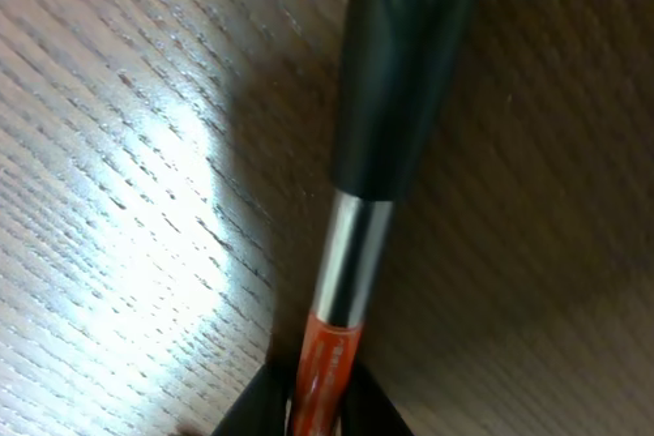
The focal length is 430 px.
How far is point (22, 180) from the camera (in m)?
0.07
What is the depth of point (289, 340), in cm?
8.7
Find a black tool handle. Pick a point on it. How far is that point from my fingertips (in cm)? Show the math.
Where the fingertips would meet: pixel (313, 384), depth ~ 9.5 cm
Black tool handle: pixel (402, 31), depth ~ 5.3 cm
Ahead = object depth - fingertip depth = 5.3 - 9.5 = -4.2 cm
Right of the fingertips ~ 1.2 cm
Down from the fingertips ~ -5.9 cm
Distance = sqrt(ahead**2 + right**2 + down**2) = sqrt((-4.2)**2 + 1.2**2 + (-5.9)**2) = 7.3 cm
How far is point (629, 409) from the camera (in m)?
0.10
